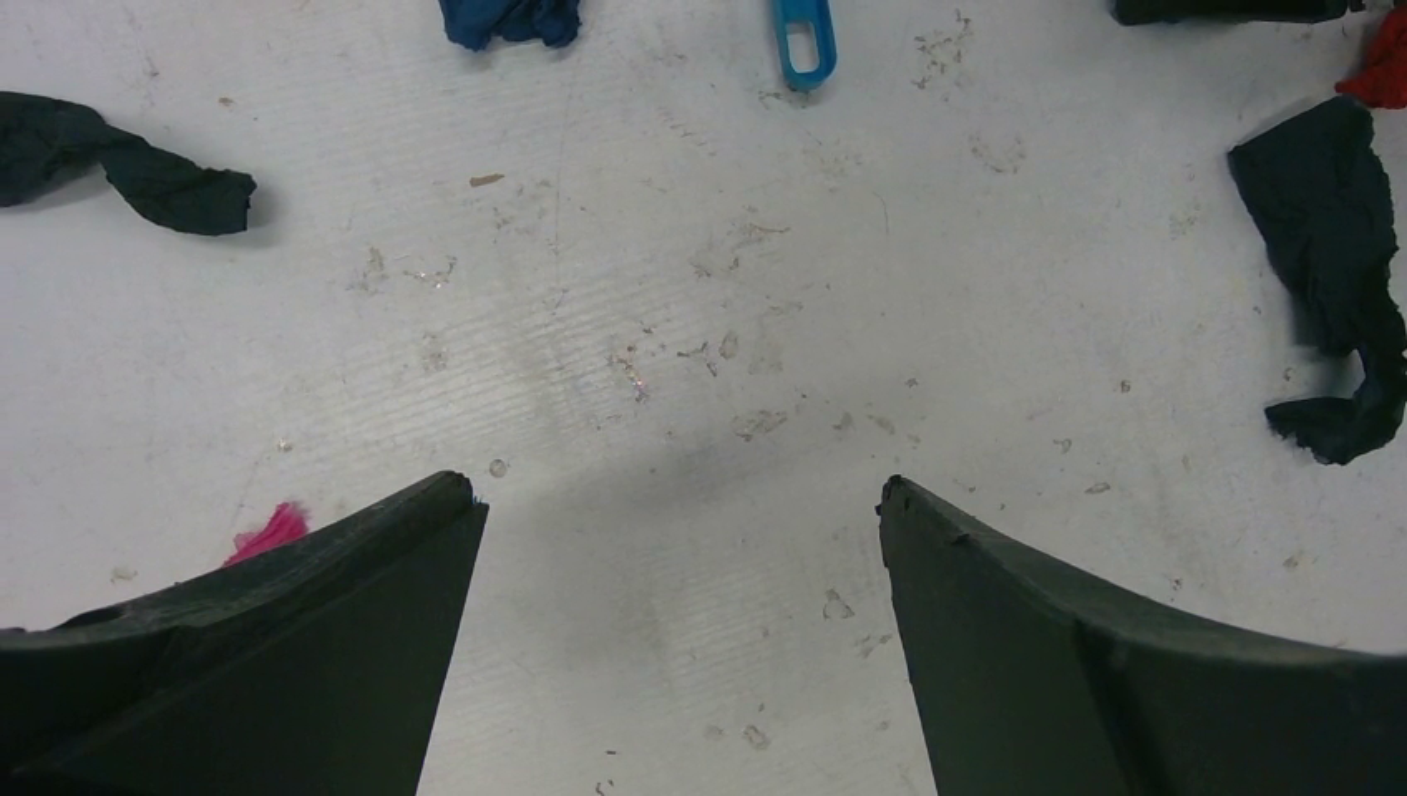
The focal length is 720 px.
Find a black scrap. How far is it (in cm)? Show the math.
Location: (1306, 169)
Endpoints: (1301, 115), (1351, 460)
Size in the image = sqrt((1351 - 1301)^2 + (460 - 115)^2) = 349 px
Actual size ≈ 14.5 cm
Depth = focal length * actual size / size in the image = 720 * 14.5 / 349 = 29.9 cm
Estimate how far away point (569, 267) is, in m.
0.277
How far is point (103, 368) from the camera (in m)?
0.256
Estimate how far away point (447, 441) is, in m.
0.270
